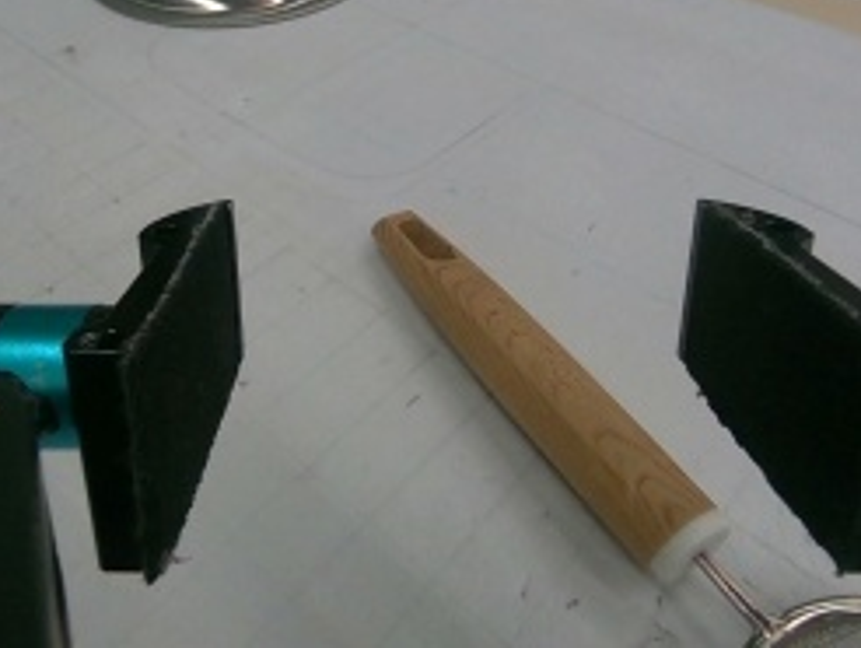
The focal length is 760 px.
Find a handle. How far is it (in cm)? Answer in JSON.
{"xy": [649, 502], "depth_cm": 15.5}
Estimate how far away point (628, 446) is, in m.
0.16
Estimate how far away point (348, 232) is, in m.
0.24
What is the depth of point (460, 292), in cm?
20.0
